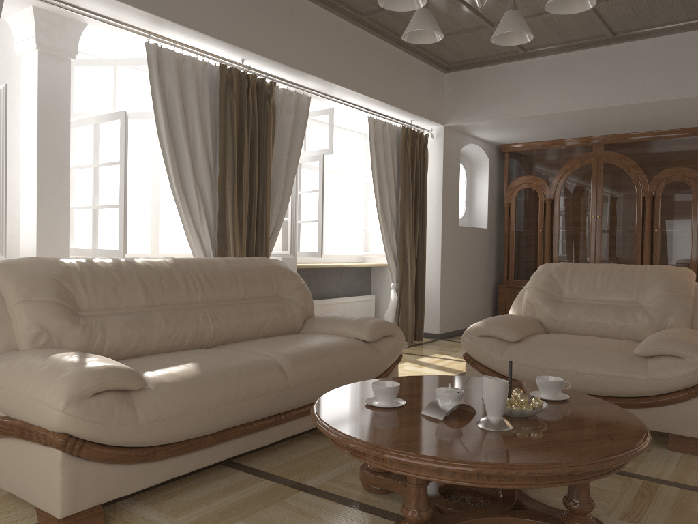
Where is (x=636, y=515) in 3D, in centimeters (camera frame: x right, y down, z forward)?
(106, 93, 223)

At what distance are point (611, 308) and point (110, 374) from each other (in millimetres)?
2870

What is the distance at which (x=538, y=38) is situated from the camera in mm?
5485

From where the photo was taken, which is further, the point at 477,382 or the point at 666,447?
the point at 666,447

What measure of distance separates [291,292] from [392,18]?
108 inches

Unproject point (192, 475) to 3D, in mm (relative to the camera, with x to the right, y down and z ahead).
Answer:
(-656, 894, 2536)

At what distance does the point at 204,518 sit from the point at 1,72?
305 cm

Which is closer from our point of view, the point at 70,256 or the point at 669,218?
the point at 70,256

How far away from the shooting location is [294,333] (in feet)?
11.8

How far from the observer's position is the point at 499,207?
7.76m

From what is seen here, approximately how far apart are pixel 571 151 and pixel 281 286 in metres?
4.82

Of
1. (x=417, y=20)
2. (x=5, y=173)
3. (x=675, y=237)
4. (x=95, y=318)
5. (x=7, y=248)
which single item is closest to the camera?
(x=417, y=20)

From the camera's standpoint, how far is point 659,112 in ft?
18.7

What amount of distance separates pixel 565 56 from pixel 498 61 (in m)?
0.65

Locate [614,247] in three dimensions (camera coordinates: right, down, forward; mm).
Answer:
(3000, -166, 6829)

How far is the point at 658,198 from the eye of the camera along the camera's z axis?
655cm

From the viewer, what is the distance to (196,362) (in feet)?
8.22

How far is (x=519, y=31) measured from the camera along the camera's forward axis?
245 centimetres

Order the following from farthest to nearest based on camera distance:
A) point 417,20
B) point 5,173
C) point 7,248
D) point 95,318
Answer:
point 7,248 → point 5,173 → point 95,318 → point 417,20

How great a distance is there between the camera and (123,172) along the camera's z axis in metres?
3.76

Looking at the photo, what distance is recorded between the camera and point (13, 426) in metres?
2.06

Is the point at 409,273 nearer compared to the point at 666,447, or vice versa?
the point at 666,447

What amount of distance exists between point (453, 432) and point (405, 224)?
428 centimetres
